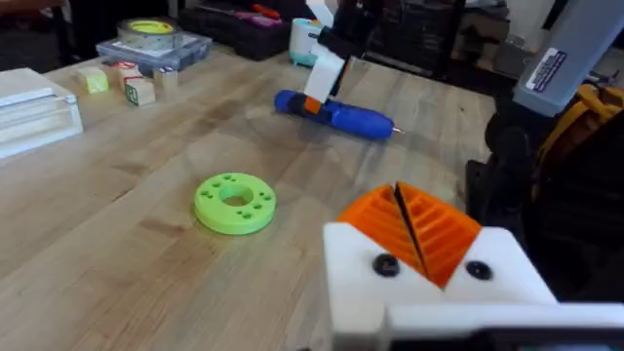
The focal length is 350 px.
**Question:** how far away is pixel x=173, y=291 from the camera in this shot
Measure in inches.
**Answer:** 12.2 in

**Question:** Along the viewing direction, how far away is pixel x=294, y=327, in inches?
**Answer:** 11.9 in

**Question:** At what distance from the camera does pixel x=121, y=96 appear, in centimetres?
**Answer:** 56.8 cm

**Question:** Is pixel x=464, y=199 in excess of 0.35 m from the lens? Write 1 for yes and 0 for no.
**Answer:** 1

